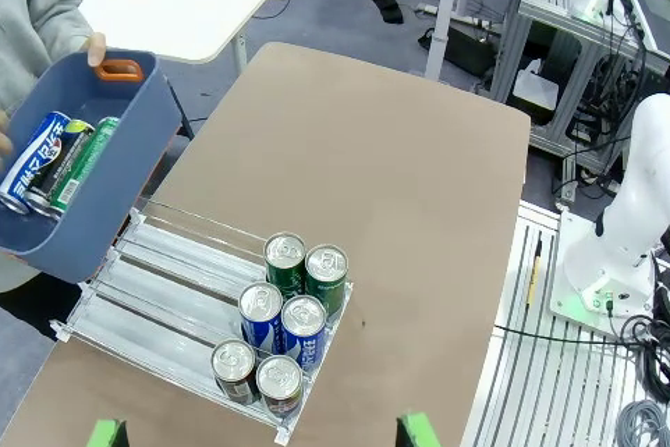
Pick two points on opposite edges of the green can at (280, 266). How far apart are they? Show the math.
Real span ≈ 4.6 cm
Endpoints: (266, 266), (304, 266)
Span in pixels = 304 - 266 = 38 px
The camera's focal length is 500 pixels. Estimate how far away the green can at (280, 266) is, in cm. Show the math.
Distance = focal length * real span / span in pixels = 500 * 4.6 / 38 = 60.5 cm
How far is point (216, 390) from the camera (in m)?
0.66
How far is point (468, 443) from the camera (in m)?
0.73
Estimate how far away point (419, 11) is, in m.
2.57
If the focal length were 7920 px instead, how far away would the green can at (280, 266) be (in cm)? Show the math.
Distance = focal length * real span / span in pixels = 7920 * 4.6 / 38 = 958.7 cm
